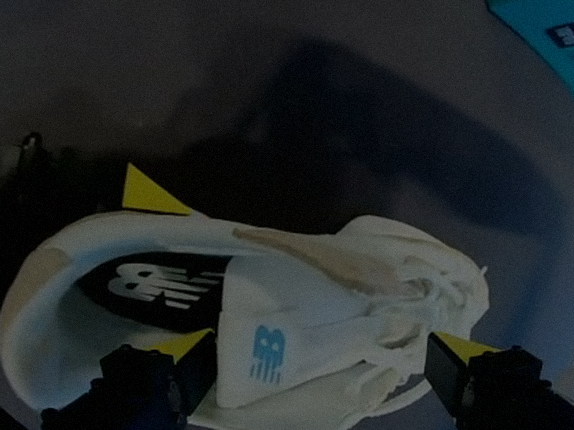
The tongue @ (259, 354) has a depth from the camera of 91 mm.
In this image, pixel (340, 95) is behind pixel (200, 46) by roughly 28 mm.
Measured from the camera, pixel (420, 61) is 208 mm away.
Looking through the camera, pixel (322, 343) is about 106 mm away.
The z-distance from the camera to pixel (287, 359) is 96 mm.
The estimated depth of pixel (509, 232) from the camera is 259 mm.
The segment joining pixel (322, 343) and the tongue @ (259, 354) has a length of 28 mm.
